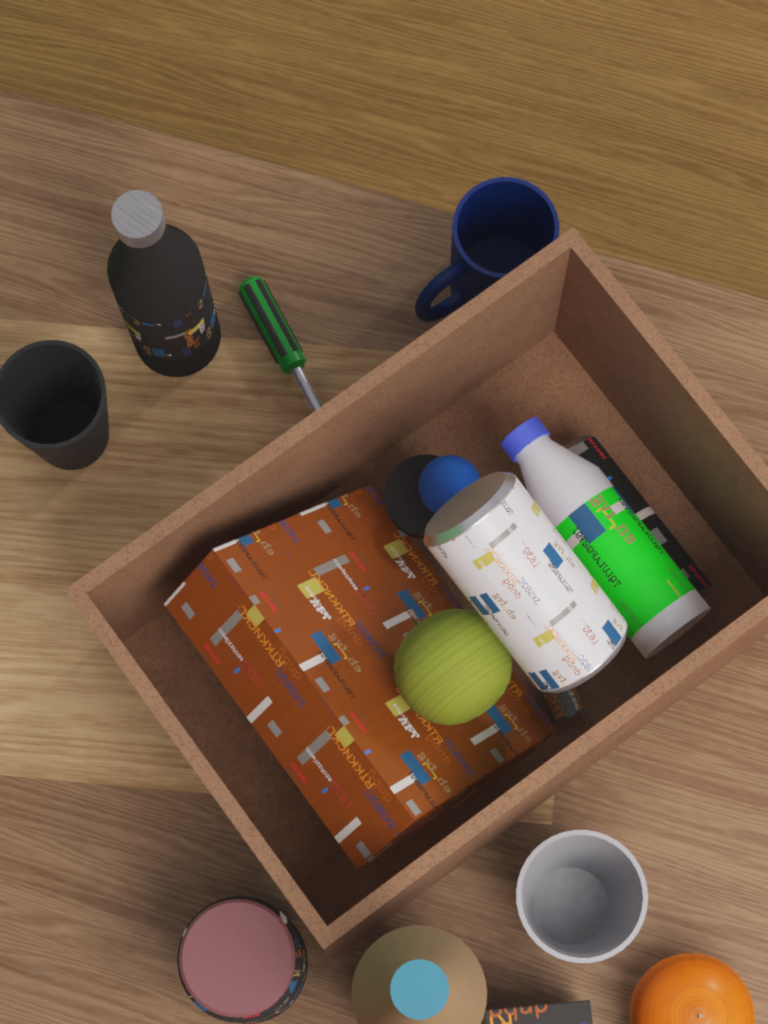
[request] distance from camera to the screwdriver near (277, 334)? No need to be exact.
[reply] 5 feet
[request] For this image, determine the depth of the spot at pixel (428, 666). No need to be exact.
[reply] 4 feet
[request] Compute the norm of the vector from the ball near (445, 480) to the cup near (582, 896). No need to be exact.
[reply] 1 foot
